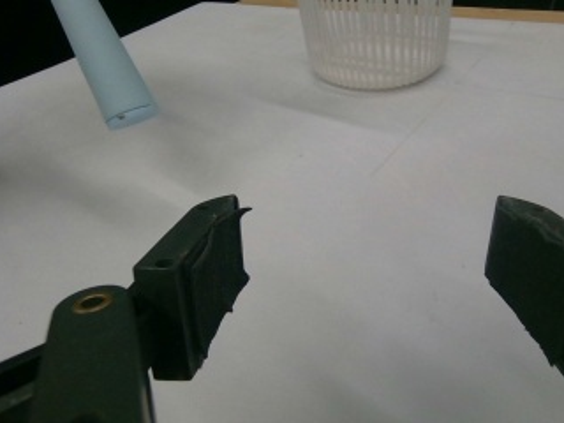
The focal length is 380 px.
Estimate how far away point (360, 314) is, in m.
0.17
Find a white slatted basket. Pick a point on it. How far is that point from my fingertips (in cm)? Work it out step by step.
Where the fingertips would meet: pixel (364, 240), depth ≈ 11.2 cm
White slatted basket: pixel (378, 39), depth ≈ 28.8 cm
Ahead = object depth − fingertip depth = 28.8 − 11.2 = 17.6 cm
Right of the fingertips ≈ 2.5 cm
Down from the fingertips ≈ -13.9 cm
Straight-line distance = √(ahead² + right² + down²) = √(17.6² + 2.5² + (-13.9)²) = 22.6 cm
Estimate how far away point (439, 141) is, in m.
0.26
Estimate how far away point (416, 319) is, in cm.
16.4
